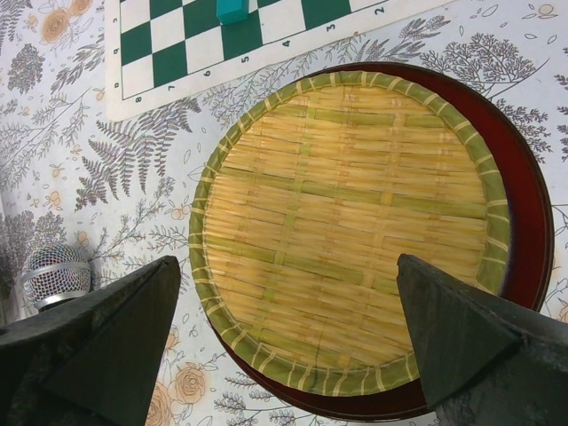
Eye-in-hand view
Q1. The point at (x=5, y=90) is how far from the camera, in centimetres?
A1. Around 44.2 centimetres.

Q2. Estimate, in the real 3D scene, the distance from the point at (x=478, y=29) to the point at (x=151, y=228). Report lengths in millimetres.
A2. Around 288 millimetres.

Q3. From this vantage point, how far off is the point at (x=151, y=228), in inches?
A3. Around 12.9 inches.

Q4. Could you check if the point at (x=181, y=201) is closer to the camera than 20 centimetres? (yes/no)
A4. No.

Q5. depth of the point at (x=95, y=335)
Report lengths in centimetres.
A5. Around 8.7 centimetres.

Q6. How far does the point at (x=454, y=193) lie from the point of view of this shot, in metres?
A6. Around 0.192 metres.

